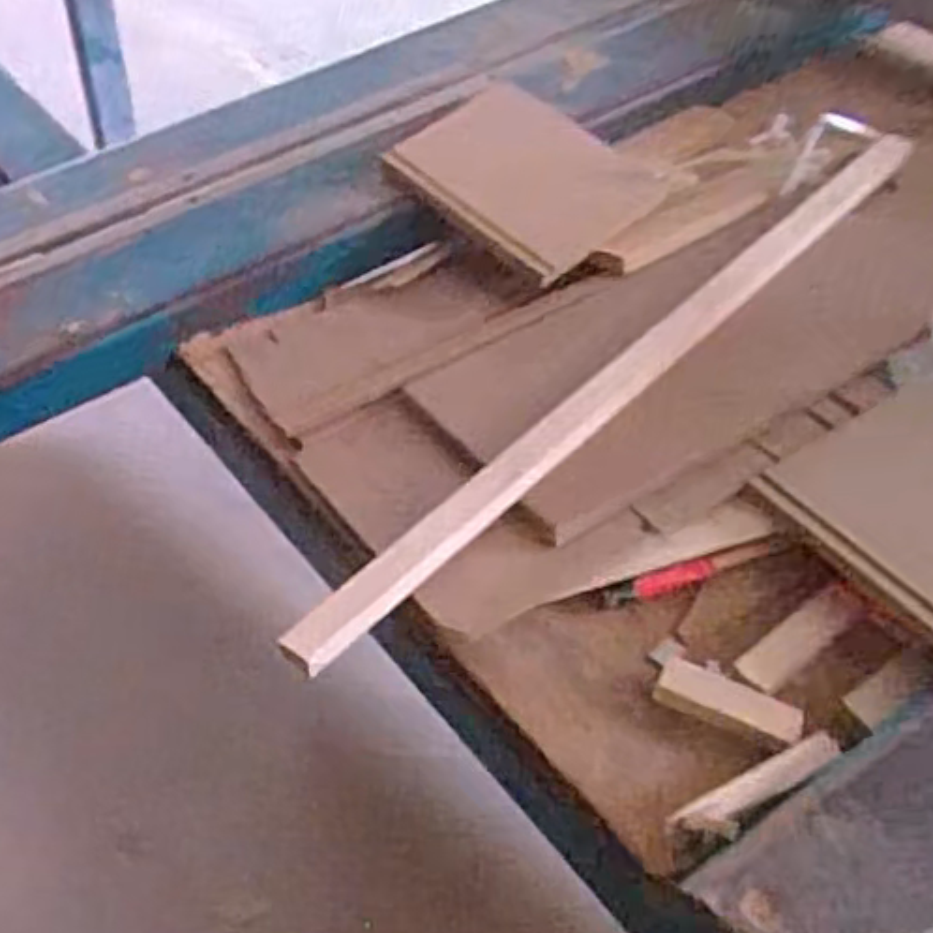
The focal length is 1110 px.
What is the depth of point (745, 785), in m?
0.409
